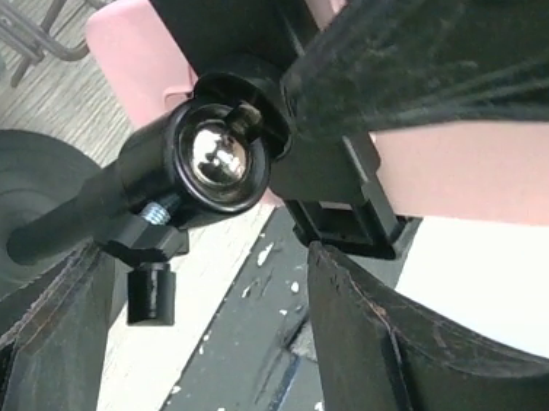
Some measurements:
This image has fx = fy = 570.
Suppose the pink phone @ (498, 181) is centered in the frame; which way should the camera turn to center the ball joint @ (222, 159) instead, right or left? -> left
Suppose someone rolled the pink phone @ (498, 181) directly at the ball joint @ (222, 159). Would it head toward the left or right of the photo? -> left
